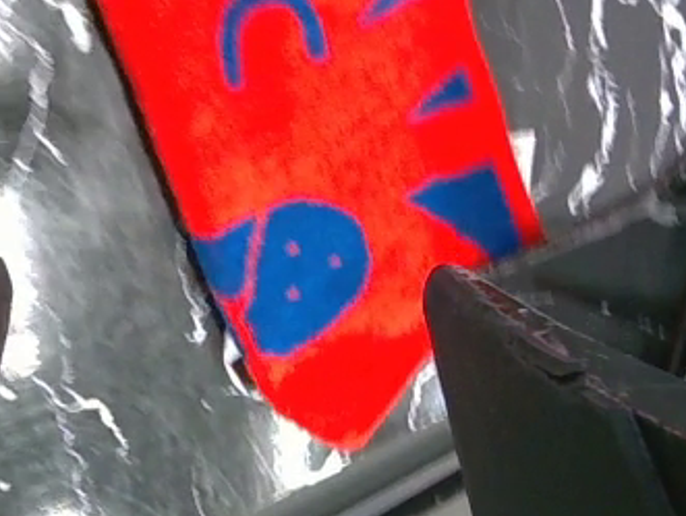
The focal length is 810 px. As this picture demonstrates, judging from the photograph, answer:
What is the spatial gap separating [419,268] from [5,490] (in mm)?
160

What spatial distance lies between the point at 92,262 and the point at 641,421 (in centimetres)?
17.9

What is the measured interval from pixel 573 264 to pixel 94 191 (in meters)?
0.162

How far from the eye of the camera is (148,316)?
24.6 centimetres

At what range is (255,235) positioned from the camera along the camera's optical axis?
0.258m

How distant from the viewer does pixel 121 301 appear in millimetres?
239

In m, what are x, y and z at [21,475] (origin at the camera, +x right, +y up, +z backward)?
(-0.095, -0.065, -0.236)

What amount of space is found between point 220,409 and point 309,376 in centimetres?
3.4

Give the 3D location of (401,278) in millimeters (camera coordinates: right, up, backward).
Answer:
(20, -7, -301)

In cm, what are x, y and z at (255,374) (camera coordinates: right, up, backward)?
(-3.0, -3.9, -27.6)

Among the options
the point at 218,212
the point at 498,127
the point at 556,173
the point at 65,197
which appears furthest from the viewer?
the point at 556,173

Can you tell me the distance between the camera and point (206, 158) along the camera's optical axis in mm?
238

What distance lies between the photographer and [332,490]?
1.059 feet

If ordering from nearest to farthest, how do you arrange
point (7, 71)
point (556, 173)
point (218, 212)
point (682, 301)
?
point (7, 71) < point (218, 212) < point (682, 301) < point (556, 173)

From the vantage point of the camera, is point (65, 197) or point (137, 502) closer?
point (65, 197)

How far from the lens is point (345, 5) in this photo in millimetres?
254

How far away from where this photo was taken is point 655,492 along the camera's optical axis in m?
0.079

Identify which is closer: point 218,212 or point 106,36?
point 106,36

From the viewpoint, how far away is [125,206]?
23.0 centimetres

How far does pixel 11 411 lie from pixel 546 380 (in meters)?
0.177

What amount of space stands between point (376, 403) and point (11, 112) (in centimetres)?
17.5

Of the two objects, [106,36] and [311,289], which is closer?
[106,36]

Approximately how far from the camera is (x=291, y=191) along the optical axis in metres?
0.261
